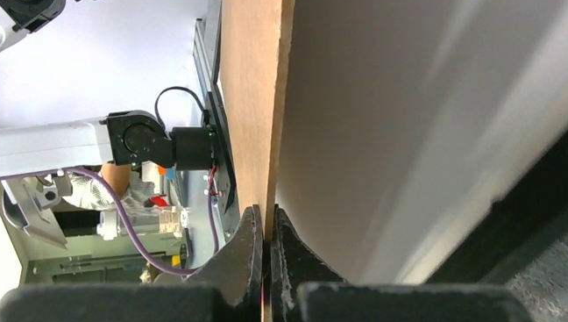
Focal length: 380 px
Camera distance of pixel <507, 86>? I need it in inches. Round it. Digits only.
5

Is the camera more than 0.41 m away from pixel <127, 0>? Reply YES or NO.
YES

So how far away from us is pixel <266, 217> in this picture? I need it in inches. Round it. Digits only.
4

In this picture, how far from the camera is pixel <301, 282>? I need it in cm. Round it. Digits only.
8

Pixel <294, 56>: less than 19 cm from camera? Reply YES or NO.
NO

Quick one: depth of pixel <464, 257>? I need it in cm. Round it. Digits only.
15

